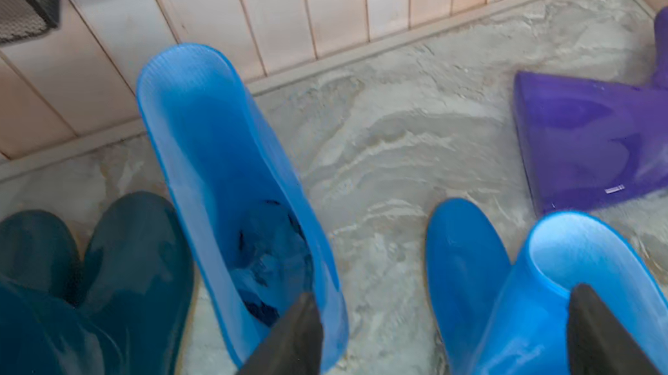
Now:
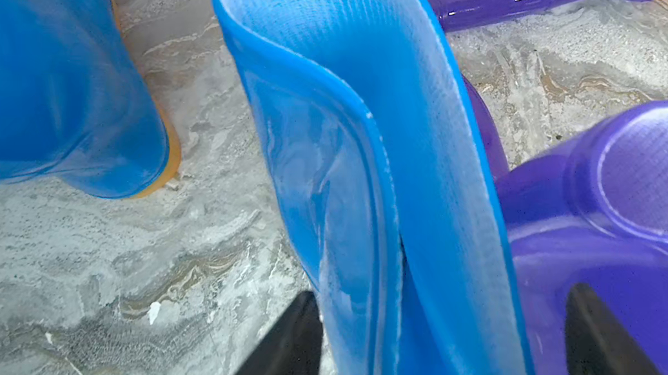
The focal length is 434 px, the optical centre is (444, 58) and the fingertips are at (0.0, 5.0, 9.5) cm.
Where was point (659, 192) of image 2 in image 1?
out of view
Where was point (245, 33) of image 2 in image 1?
[550, 284]
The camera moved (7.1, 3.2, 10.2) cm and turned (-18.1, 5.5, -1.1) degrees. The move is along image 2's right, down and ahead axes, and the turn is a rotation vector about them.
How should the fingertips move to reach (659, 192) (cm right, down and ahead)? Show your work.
Same point in image 1: out of view, so can't triangulate
Depth ~ 12.3 cm
Right of the camera ~ 6.1 cm
Down from the camera ~ 3.6 cm
Offset = (right, down, depth) - fingertips = (6.1, 3.6, 12.3) - (0.0, 5.0, 9.5) = (6.1, -1.4, 2.8) cm
Between the fingers? no
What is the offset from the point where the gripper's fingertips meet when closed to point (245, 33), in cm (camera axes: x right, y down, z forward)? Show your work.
Same point in image 1: (550, 284)
Lens distortion: small
Corrected for the turn = (550, 284) rotated by (18.1, -5.5, 1.1) degrees = (496, 129)
Parallax in x = 496 - 245 = 251 px
Pixels from centre = 496 - 444 = 52 px
Depth = (focal length * move right - pixels from centre * move ahead) / parallax = (434 * 7.1 - 52 * 10.2) / 251 = (3081.4 - 530.4) / 251 = 2551 / 251 = 10.2 cm
Right of the camera = (x - centre x) * depth / focal length = (245 - 444) * 10.2 / 434 = -4.7 cm
Down from the camera = (y - centre y) * depth / focal length = (33 - 58) * 10.2 / 434 = -0.6 cm
Offset = (right, down, depth) - fingertips = (-4.7, -0.6, 10.2) - (0.0, 5.0, 9.5) = (-4.7, -5.6, 0.7) cm
Between the fingers? no
